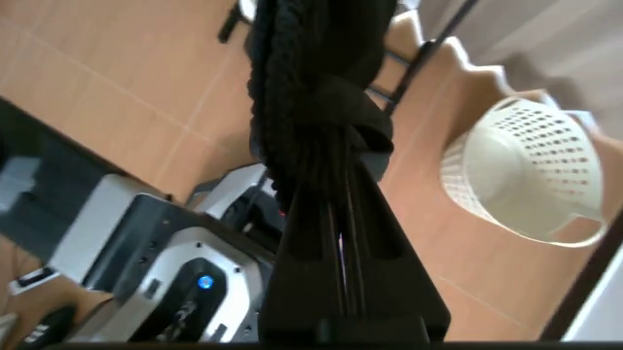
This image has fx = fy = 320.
In terms of distance from the camera, by what margin does the spot at (32, 75) exceed the spot at (235, 203)? (Unit: centimeters) Number only.
29.3

In this image, is the spot at (435, 188) over 80 centimetres away from the camera?
yes

Say whether the spot at (600, 295) is located less than 170 centimetres from the camera that shot this.
yes

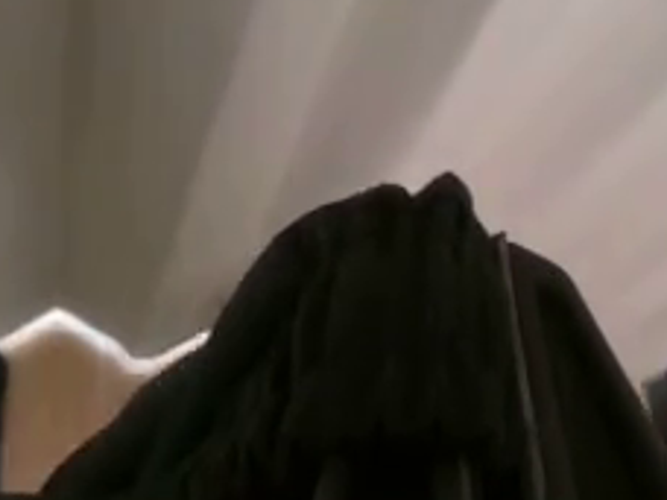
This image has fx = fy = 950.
In terms of distance from the camera, by what margin does the spot at (118, 326) exceed the spot at (627, 45)? (Unit: centimeters) Number only.
50.6

In this image, is the spot at (589, 65) over 35 centimetres away from the camera?
yes

Say whether the spot at (253, 103) is located less than 100 centimetres from the camera that shot this.
yes

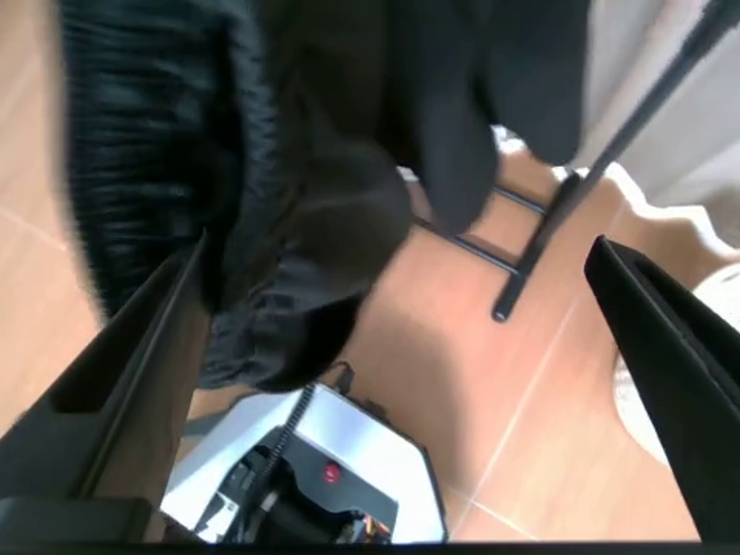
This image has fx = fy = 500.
In terms of distance from the camera, by what margin does the spot at (50, 313) exceed the spot at (457, 494)? (Unit: centimeters) Number only.
18.6

In this image, is the spot at (449, 433) over 240 centimetres away from the camera?
no

Say whether the spot at (574, 346) is located less than 70 centimetres from the camera that shot this.
no

